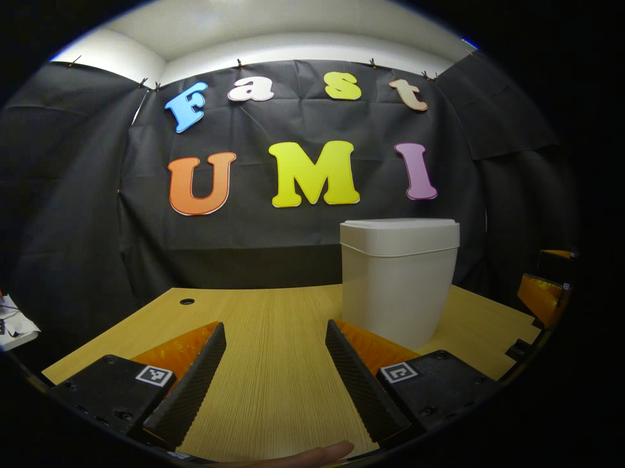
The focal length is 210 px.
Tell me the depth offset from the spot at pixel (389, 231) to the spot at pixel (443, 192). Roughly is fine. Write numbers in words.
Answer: five hundred ten millimetres
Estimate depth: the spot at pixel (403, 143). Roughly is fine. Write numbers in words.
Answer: eight hundred sixteen millimetres
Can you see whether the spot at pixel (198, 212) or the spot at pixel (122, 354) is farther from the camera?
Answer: the spot at pixel (198, 212)
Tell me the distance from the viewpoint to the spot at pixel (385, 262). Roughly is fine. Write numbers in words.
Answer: two hundred eighty-eight millimetres
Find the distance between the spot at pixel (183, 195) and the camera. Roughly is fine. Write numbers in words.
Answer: six hundred seventy-nine millimetres
